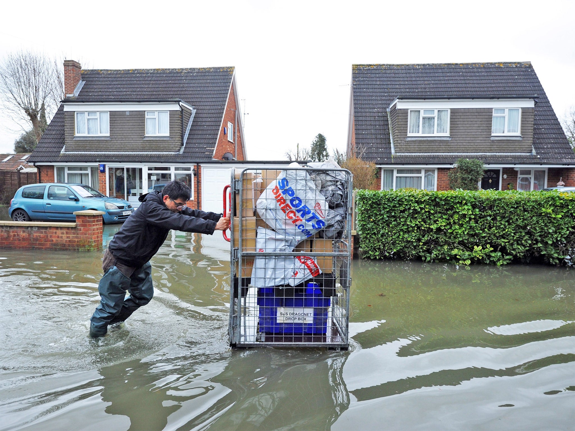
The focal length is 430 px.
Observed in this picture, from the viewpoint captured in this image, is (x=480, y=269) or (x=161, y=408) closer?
(x=161, y=408)

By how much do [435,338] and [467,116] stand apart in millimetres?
16485

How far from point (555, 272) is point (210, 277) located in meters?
5.79

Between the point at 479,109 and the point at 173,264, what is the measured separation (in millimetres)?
15792

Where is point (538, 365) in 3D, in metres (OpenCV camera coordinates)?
(2.20, 1.32, 3.77)

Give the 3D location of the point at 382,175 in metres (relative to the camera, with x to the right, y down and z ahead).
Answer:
(4.13, -1.74, 18.69)

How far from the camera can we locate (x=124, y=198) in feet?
64.2

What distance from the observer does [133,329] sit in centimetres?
464

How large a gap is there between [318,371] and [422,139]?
16829mm

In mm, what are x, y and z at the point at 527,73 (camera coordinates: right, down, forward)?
(11421, -6783, 20406)

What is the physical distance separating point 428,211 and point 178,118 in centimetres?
1466

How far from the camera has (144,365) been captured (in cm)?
370

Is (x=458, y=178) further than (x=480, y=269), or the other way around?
(x=458, y=178)

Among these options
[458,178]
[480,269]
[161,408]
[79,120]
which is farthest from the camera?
[79,120]

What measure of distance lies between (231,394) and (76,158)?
19261mm

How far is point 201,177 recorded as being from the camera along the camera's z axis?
18.9 metres

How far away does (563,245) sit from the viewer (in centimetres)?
752

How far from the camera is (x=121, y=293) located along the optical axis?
4180 millimetres

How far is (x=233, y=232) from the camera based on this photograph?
12.4ft

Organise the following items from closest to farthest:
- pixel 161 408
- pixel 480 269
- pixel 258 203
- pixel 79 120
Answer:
pixel 161 408 → pixel 258 203 → pixel 480 269 → pixel 79 120

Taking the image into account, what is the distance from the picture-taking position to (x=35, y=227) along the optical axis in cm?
903

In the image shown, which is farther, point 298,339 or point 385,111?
point 385,111

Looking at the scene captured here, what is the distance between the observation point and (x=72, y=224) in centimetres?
892
